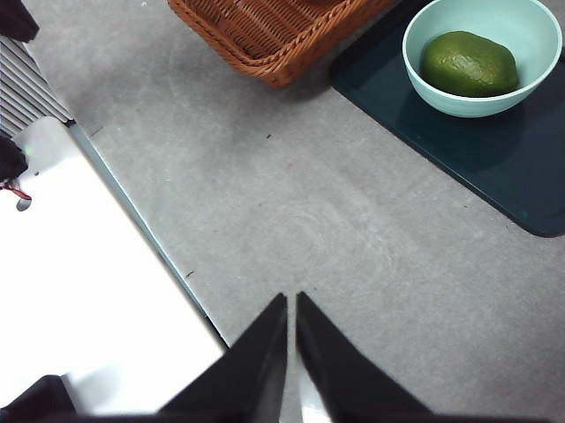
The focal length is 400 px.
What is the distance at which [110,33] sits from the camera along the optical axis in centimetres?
52.9

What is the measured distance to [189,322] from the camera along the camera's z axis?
13.67 inches

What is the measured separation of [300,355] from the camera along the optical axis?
109 mm

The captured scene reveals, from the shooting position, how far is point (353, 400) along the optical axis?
0.069m

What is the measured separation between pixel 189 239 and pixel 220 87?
0.181 meters

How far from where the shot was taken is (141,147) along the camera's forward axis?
440mm

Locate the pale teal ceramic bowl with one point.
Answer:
(424, 80)

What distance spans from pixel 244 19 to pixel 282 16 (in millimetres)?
48

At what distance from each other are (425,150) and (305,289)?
0.534ft

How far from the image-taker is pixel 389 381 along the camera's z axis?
75 mm

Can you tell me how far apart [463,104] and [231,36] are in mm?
282

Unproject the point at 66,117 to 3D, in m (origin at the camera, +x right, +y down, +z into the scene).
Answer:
(-0.287, -0.120, 0.515)

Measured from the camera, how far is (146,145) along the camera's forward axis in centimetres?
43.9

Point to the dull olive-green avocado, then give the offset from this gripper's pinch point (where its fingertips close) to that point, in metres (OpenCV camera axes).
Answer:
(468,64), offset (0.143, -0.148, 0.200)

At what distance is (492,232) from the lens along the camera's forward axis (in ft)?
1.053

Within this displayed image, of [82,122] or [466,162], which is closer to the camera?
[466,162]

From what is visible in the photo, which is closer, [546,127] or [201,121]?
[546,127]

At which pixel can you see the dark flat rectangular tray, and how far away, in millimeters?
(494, 158), 340 millimeters

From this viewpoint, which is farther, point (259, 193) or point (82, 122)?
point (82, 122)

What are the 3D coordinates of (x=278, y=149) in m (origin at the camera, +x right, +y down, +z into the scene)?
(-0.011, -0.061, 0.399)
